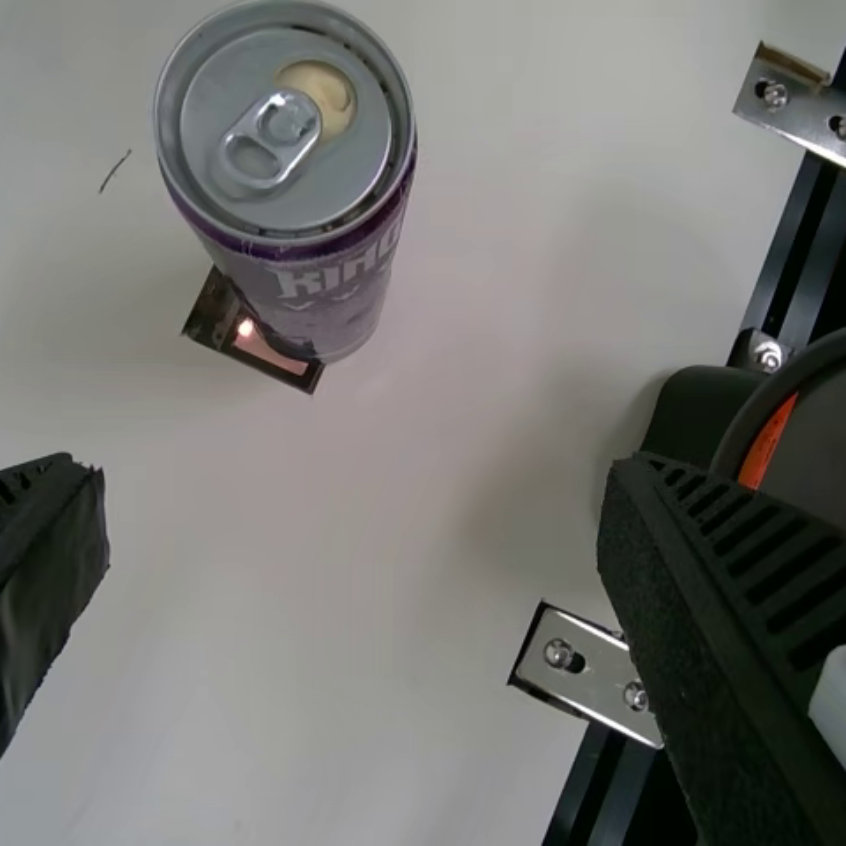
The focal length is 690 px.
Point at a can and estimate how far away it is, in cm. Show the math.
Location: (284, 122)
Opposite edges: (201, 237), (409, 98)
Size in pixels = sqrt((409 - 201)**2 + (237 - 98)**2) = 250 px
Actual size ~ 5.4 cm
Depth = focal length * actual size / size in pixels = 690 * 5.4 / 250 = 14.9 cm
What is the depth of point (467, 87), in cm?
30.7
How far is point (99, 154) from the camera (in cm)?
29.1
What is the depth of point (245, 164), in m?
0.14
